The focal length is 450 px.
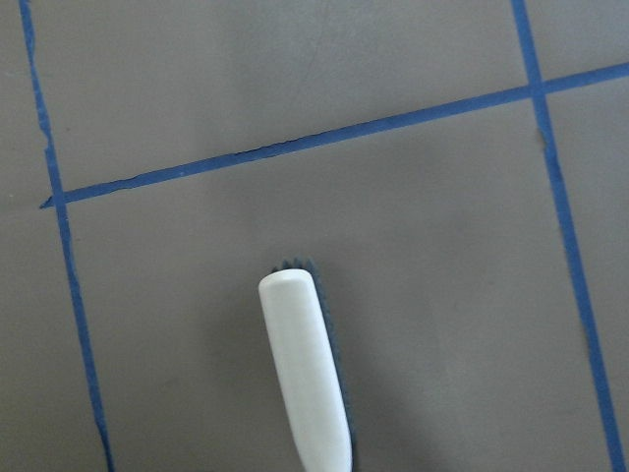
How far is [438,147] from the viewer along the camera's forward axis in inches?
14.03

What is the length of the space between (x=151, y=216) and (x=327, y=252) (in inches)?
6.03

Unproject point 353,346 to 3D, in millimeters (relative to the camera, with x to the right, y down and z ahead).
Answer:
(30, 90, 365)

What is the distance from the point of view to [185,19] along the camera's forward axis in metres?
0.382

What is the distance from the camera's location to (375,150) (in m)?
0.362

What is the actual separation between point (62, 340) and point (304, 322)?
233 millimetres

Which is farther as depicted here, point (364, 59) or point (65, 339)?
point (65, 339)

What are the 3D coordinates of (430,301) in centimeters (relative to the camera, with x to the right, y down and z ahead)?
(9.1, 5.3, 35.8)

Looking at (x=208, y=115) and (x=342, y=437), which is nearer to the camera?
(x=342, y=437)

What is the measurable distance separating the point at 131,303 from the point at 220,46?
0.230 meters

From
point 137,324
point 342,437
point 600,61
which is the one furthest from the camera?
point 137,324

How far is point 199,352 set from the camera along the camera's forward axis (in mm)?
382

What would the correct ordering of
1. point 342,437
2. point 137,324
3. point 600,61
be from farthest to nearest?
point 137,324, point 600,61, point 342,437

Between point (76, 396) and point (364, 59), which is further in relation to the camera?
point (76, 396)

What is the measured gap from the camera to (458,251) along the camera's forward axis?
0.355 meters

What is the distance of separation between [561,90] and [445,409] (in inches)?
10.28

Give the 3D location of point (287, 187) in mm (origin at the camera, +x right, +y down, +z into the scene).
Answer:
(-23, -39, 372)

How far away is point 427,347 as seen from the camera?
1.175 feet

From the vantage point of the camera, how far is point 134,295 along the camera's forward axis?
0.389m

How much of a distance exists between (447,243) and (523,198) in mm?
66

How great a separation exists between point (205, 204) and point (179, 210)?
0.94 inches

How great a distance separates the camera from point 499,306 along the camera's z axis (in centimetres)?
35.1

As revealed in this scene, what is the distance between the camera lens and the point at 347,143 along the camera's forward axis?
365 mm
